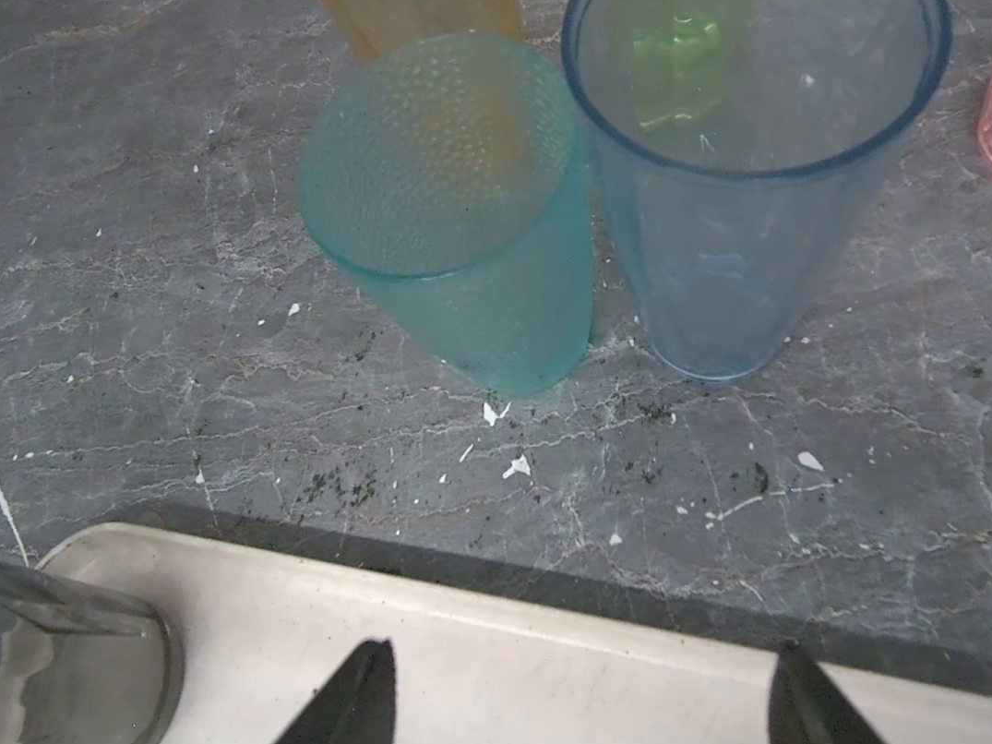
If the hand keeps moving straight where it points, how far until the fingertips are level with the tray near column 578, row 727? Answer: About 6.3 centimetres
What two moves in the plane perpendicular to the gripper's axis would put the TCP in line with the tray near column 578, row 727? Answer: Right 0.2 centimetres; down 11.7 centimetres
